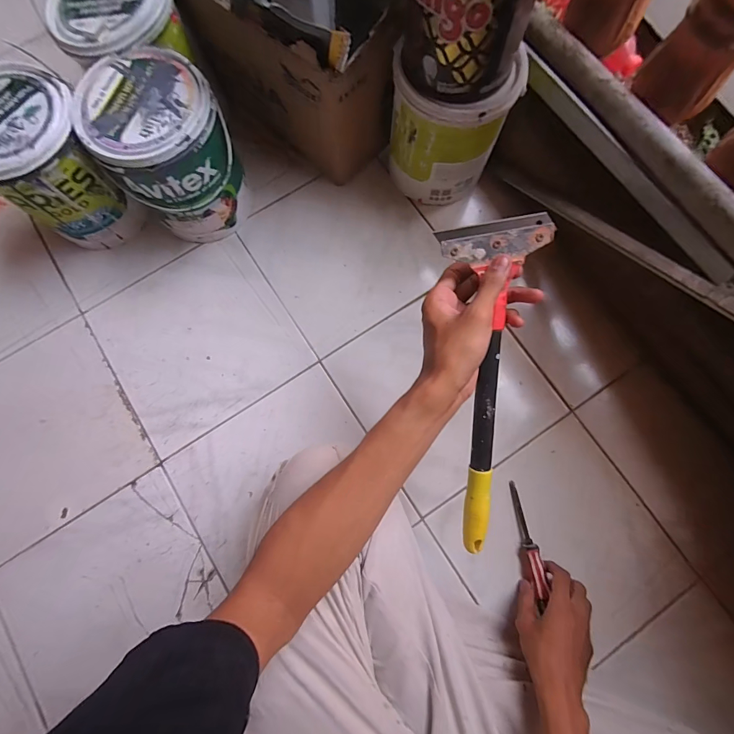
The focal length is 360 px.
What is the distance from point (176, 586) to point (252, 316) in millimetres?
428

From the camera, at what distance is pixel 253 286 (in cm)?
62.1

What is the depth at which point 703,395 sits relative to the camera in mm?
577

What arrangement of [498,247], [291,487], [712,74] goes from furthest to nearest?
[712,74]
[291,487]
[498,247]

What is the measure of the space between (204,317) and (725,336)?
81.5 centimetres

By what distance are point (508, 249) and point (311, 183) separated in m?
0.469

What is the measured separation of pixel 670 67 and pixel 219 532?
89.8 centimetres

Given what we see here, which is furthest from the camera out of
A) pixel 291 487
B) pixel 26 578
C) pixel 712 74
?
pixel 26 578

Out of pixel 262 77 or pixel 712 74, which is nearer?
pixel 712 74

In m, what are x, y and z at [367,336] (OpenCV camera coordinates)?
(0.001, -0.051, 0.611)

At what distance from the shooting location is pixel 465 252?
0.334m

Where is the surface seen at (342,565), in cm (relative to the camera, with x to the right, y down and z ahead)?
(-2.2, 18.2, 33.0)

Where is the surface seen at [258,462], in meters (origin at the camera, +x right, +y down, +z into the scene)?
(-0.172, 0.150, 0.569)

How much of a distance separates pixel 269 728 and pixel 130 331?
0.579 m

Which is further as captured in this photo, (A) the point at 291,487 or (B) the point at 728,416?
(B) the point at 728,416

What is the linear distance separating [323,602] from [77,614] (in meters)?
0.433

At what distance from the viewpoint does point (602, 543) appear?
21.00 inches

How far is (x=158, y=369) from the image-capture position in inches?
23.41

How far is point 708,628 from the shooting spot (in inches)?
20.18

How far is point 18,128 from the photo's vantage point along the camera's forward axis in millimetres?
476

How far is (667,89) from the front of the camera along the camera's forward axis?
1.574 ft

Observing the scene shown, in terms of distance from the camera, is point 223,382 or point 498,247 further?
point 223,382

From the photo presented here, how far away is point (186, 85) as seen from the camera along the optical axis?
474mm
